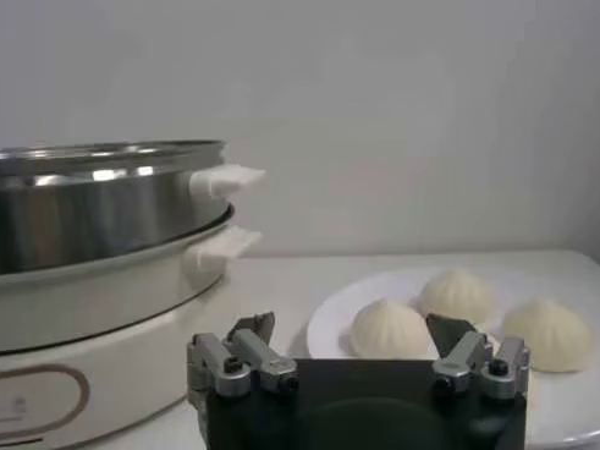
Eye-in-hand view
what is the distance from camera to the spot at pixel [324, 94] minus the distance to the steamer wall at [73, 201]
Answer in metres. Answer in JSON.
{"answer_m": 0.378}
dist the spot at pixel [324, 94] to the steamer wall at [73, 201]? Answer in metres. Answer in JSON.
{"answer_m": 0.462}
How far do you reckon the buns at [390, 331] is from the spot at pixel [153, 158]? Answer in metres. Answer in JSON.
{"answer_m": 0.241}
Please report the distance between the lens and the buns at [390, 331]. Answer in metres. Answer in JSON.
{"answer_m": 0.356}
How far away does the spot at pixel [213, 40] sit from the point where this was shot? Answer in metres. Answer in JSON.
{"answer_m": 0.645}
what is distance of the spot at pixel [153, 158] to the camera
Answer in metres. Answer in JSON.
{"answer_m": 0.298}
